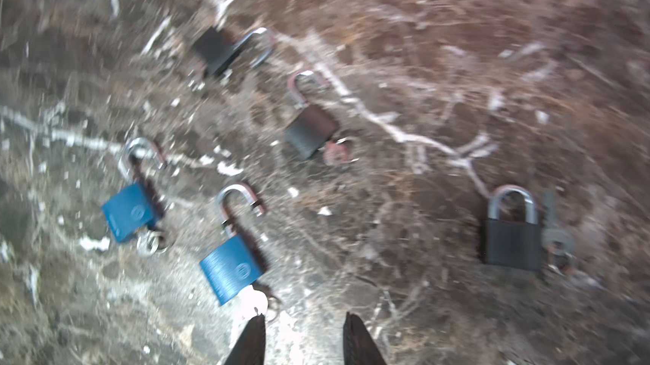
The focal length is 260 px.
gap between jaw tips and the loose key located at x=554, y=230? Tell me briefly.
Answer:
The gap is 7.2 inches.
